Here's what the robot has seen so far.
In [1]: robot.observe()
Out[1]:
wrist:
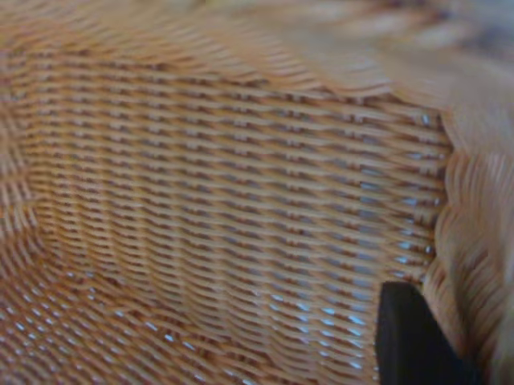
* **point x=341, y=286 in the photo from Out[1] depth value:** 180 millimeters.
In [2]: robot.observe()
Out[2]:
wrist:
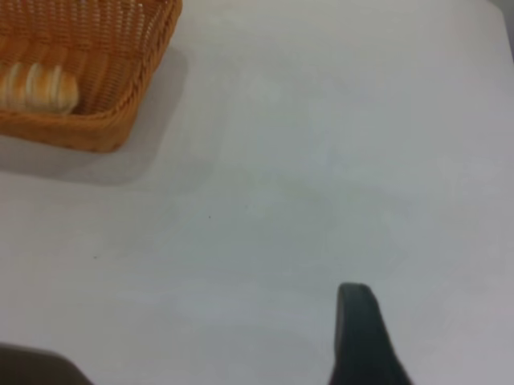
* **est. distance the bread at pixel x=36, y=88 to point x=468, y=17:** 554 millimeters.
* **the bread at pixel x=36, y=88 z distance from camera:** 464 millimeters.
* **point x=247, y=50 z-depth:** 594 millimeters.
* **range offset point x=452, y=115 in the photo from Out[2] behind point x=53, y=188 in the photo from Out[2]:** 101 millimeters.
